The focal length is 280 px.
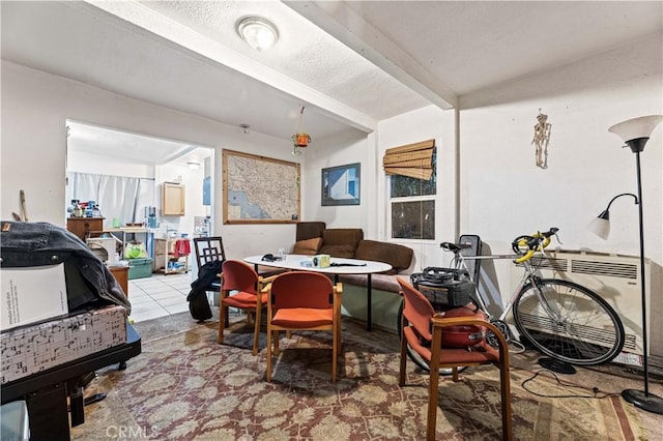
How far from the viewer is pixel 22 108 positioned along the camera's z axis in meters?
2.58

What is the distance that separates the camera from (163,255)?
6.32 meters

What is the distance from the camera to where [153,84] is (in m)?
2.91

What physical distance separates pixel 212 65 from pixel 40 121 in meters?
1.89

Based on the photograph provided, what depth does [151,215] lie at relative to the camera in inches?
264

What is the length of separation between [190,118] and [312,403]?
3712mm

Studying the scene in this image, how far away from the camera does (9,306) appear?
31.5 inches

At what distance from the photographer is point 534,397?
187 cm

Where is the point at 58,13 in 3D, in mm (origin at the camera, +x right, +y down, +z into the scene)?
(-1917, -1452, 1934)

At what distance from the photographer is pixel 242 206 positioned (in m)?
4.30

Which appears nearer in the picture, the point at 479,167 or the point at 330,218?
the point at 479,167

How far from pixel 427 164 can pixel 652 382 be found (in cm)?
267

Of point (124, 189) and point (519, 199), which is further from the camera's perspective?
point (124, 189)

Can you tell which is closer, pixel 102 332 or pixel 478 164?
pixel 102 332

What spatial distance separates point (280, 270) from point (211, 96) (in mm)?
2328

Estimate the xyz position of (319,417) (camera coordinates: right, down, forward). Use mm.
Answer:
(-72, 1190, 1660)

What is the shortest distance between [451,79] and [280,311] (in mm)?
2824

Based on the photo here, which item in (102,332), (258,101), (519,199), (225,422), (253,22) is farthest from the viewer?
(258,101)

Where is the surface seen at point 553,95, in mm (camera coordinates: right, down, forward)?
(2109, -1185, 2613)

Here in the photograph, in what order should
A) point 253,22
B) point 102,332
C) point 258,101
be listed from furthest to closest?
point 258,101, point 253,22, point 102,332

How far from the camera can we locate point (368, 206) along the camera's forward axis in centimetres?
412

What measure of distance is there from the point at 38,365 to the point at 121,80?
3.00m

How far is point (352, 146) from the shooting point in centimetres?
447
